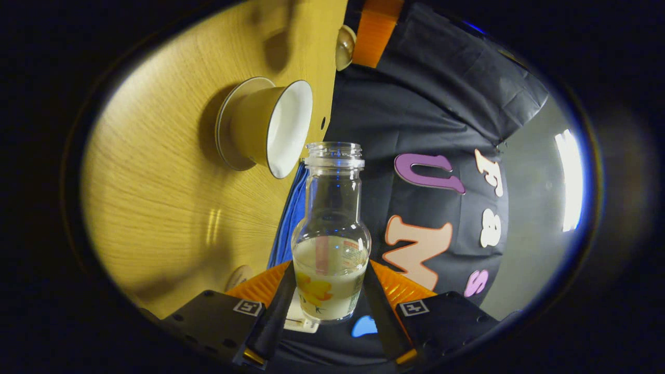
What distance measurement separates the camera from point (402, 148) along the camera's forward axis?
2.148 feet

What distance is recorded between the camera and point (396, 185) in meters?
0.60

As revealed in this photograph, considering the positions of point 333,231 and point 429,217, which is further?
point 429,217

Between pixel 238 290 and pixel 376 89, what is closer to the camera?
pixel 238 290

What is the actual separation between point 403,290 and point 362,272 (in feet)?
0.11

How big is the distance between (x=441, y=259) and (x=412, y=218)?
25.0 centimetres

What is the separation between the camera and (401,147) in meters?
0.66

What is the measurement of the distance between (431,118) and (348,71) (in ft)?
1.53

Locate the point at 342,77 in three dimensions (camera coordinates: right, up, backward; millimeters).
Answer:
(46, 582, -572)

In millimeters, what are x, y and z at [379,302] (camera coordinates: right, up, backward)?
(29, -77, -76)

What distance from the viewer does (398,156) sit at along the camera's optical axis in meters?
0.64

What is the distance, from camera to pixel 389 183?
601 mm

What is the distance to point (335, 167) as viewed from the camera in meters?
0.09

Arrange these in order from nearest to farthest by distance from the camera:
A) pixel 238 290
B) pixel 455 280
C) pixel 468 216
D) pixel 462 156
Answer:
pixel 238 290, pixel 455 280, pixel 468 216, pixel 462 156

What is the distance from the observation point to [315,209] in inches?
3.79

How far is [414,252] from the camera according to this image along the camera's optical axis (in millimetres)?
514

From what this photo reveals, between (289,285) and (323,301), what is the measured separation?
28mm

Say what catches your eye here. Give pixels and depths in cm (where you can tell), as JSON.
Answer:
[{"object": "lid", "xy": [344, 47]}, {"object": "small round coaster", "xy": [239, 275]}, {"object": "bottle", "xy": [331, 234], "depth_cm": 9.2}, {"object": "teacup", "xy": [265, 127]}]
